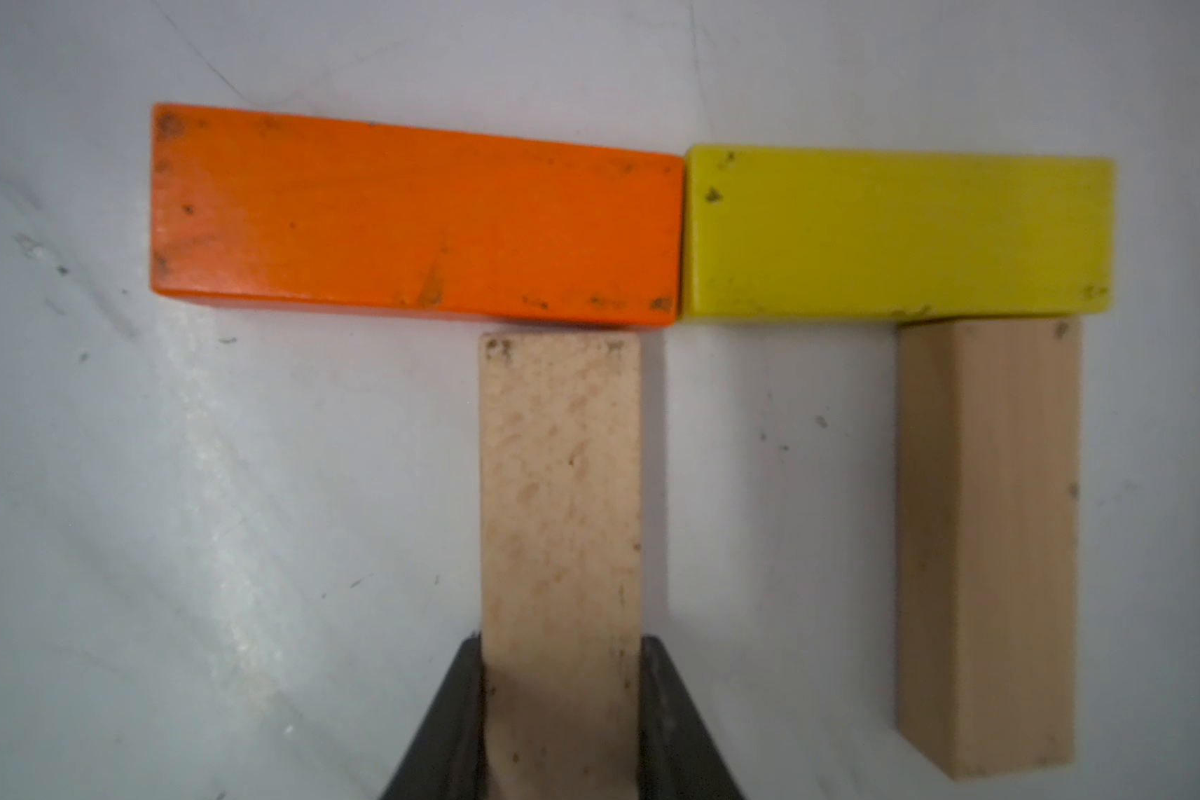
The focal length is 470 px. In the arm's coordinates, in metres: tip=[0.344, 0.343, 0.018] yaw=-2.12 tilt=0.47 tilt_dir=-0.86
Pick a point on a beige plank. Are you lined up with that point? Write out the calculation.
Beige plank: pixel (561, 496)
Where the gripper would land: (560, 671)
Gap right in the image ~ -0.002 m
Gap up in the image ~ 0.035 m
Image right, in the arm's axes = (cos(yaw), sin(yaw)) = (cos(-2.12), sin(-2.12)) = (-0.522, -0.853)
Image up, in the arm's axes = (-sin(yaw), cos(yaw)) = (0.853, -0.522)
Move = gap right * image right + gap up * image up = -0.002 * (-0.522, -0.853) + 0.035 * (0.853, -0.522) = (0.031, -0.017) m
New position = tip + move = (0.344, 0.343) + (0.031, -0.017) = (0.375, 0.326) m
Length of the move = sqrt(0.031**2 + (-0.017)**2) = 0.035 m
Lined up (within 0.02 m)? 0.035 >= 0.02, so no
